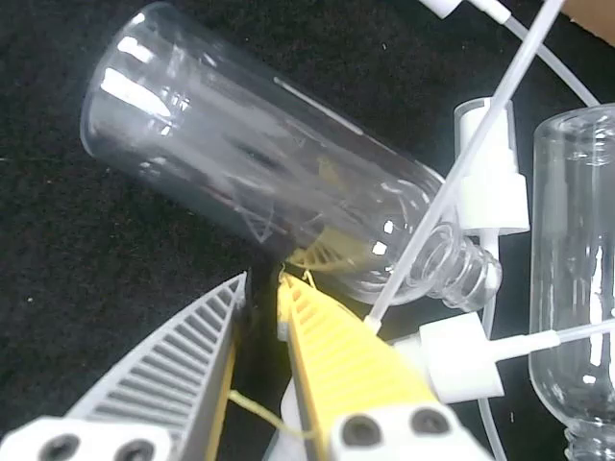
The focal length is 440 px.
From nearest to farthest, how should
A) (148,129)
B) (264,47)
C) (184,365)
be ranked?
(184,365) < (148,129) < (264,47)

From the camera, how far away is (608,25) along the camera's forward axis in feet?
0.50

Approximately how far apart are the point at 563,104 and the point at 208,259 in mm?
137

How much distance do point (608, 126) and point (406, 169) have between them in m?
0.06

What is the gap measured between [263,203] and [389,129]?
5.5 centimetres

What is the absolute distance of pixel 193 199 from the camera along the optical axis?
123mm

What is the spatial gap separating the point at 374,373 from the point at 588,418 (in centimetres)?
7.7

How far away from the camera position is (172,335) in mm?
100

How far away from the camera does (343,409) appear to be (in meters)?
0.08

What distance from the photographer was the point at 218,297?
0.11 m

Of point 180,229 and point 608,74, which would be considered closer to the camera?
point 180,229

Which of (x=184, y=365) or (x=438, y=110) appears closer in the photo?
(x=184, y=365)

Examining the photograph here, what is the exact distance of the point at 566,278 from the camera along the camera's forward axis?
0.418 ft

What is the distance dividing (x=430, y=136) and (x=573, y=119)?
0.04m

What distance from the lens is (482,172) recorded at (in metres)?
0.13

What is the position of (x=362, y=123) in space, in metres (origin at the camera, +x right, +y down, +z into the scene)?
(0.022, -0.033, 0.144)

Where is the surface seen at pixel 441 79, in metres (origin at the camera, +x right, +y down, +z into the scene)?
(0.049, -0.049, 0.150)

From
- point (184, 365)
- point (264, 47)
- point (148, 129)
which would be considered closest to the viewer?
point (184, 365)

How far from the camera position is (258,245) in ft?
0.45

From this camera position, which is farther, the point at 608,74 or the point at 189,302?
the point at 608,74

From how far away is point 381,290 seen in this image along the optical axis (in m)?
0.12

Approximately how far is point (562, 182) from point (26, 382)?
0.17 metres

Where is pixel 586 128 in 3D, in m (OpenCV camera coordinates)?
(0.087, -0.029, 0.131)
